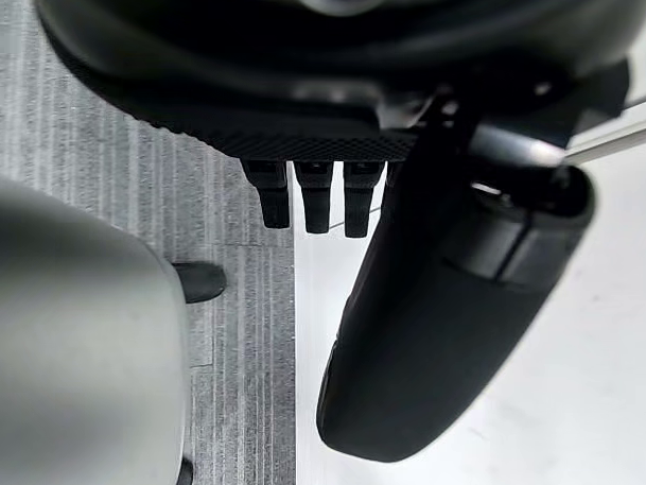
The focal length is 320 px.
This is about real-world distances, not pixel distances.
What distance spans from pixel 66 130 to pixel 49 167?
2.55 inches

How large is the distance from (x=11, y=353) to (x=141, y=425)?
47 millimetres

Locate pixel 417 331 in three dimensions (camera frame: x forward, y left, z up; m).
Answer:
(0.050, -0.016, -0.015)

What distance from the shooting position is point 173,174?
57.7cm

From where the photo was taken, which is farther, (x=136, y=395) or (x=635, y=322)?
(x=635, y=322)

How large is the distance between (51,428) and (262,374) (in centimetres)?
55.3

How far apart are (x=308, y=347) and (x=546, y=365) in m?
0.43

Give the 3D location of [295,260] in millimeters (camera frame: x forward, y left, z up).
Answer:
(639, 54, -36)

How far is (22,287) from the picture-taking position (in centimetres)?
9.2

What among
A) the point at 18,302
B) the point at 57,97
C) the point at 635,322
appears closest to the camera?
the point at 18,302

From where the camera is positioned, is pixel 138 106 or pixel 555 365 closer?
pixel 138 106

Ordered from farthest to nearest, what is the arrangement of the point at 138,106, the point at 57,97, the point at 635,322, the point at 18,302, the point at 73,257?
the point at 57,97 → the point at 635,322 → the point at 73,257 → the point at 18,302 → the point at 138,106

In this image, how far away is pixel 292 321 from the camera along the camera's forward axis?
625 millimetres

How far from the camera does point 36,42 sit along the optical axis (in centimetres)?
51.7

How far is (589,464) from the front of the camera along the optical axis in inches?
6.36

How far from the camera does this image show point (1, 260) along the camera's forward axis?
0.09 m

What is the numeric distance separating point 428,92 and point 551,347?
0.20m

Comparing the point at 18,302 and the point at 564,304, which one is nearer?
the point at 18,302

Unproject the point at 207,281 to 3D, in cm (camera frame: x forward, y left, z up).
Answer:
(55.9, 19.8, -6.8)

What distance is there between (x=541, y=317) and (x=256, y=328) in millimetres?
498

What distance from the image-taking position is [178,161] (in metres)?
0.58

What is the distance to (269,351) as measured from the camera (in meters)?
0.60

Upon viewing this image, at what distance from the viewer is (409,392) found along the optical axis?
0.193ft
